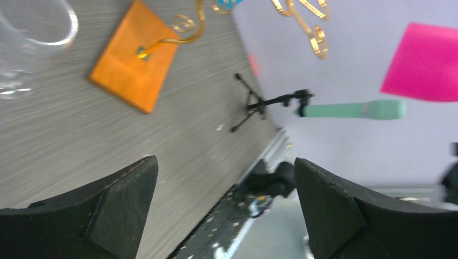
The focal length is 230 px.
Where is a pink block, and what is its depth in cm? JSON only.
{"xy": [422, 75], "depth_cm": 24.5}
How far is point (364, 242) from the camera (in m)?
0.07
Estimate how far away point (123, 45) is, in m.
0.43
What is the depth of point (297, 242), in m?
0.85
